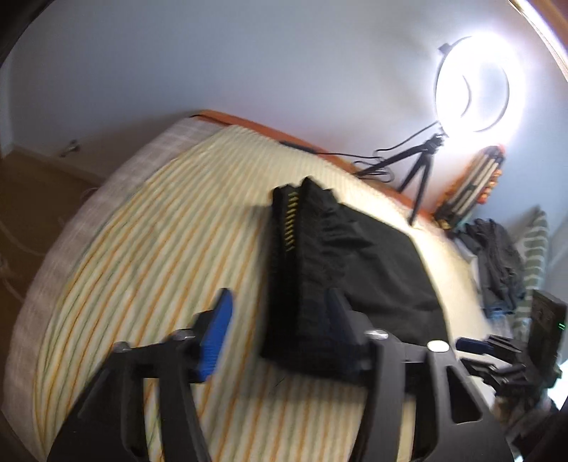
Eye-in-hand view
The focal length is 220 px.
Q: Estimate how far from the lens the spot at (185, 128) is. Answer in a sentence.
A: I'd say 30 cm.
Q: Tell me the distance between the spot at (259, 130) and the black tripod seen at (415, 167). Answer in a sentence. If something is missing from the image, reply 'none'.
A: I get 33 cm.
